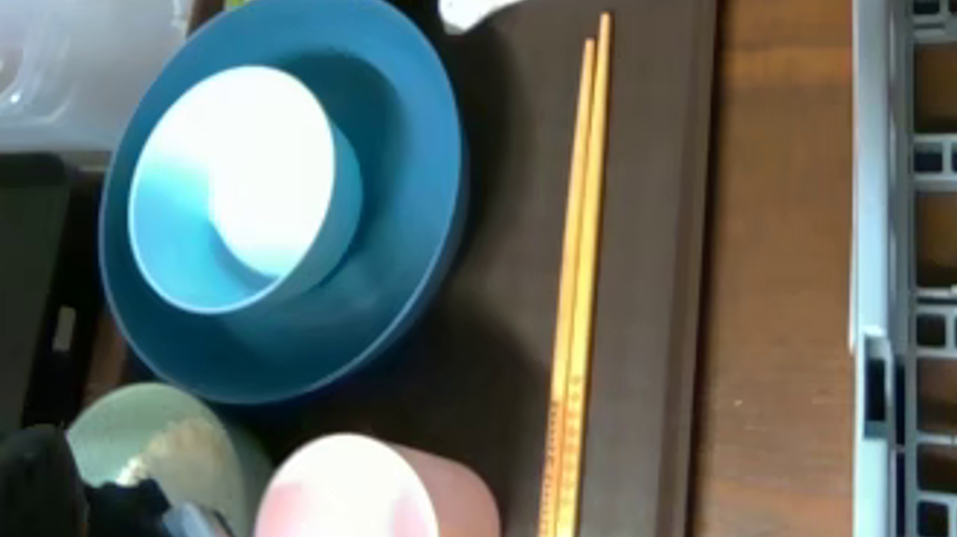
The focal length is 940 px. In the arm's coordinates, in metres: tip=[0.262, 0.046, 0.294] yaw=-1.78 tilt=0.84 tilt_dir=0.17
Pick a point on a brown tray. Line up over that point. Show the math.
Brown tray: pixel (448, 396)
Spot straight below the gripper: (826, 491)
Offset right in the image ≈ -0.161 m
Offset up in the image ≈ 0.039 m
Image right, in the arm's axes = (cos(yaw), sin(yaw)) = (cos(-1.78), sin(-1.78)) = (-0.208, -0.978)
Image up, in the arm's axes = (-sin(yaw), cos(yaw)) = (0.978, -0.208)
Move = offset right × image right + offset up × image up = -0.161 × (-0.208, -0.978) + 0.039 × (0.978, -0.208) = (0.072, 0.149) m
Target = tip + move = (0.262, 0.046) + (0.072, 0.149) = (0.334, 0.195) m
Length of the move = √(0.072² + 0.149²) = 0.165 m
Lined up already (within 0.02 m)? 0.165 ≥ 0.02, so no
